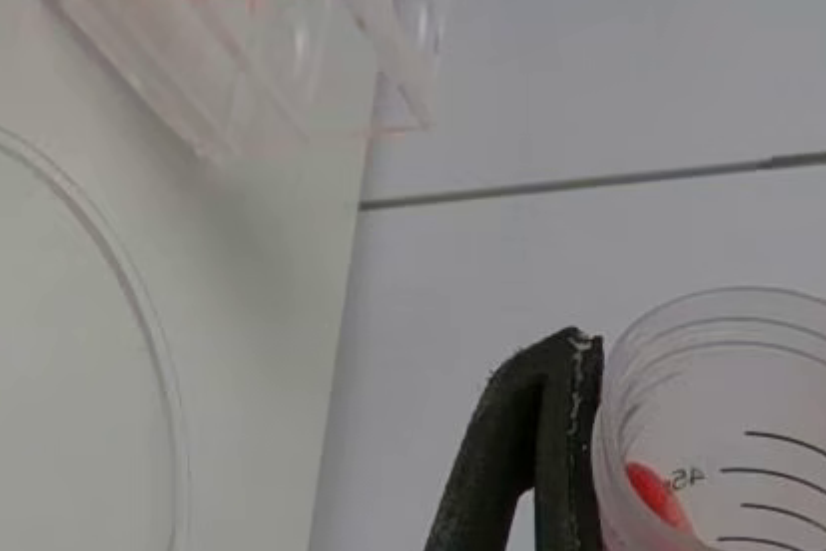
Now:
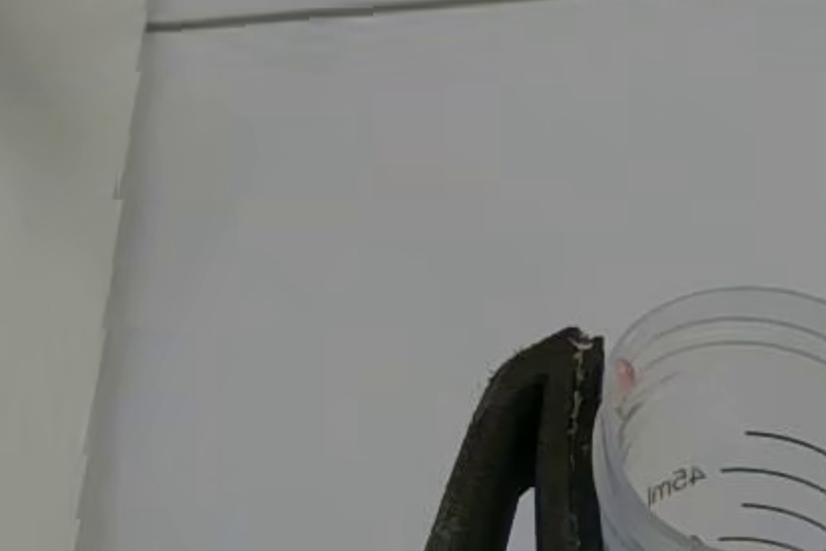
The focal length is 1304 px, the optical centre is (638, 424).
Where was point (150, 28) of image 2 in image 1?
[363, 207]
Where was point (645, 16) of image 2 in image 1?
out of view
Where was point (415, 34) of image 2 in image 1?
[613, 207]
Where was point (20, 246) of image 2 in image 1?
[252, 411]
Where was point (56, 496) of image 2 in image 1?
out of view
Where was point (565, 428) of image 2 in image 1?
on the gripper
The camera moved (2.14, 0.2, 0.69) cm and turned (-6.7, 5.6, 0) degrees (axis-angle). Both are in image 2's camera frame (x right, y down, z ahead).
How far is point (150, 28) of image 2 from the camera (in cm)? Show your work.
Same point in image 1: (363, 207)
Lens distortion: small
Corrected for the turn = (363, 207) rotated by (6.7, -5.6, 0) degrees = (217, 38)
Parallax in x = 217 - 150 = 67 px
Pixels from centre = 217 - 638 = -421 px
Depth = (focal length * move right - pixels from centre * move ahead) / parallax = (1304 * 2.14 - (-421) * 0.69) / 67 = (2790.56 - (-290.49)) / 67 = 3081.05 / 67 = 46.0 cm
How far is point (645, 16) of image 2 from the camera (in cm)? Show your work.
Same point in image 1: out of view, so can't triangulate
Depth ≈ 42.5 cm
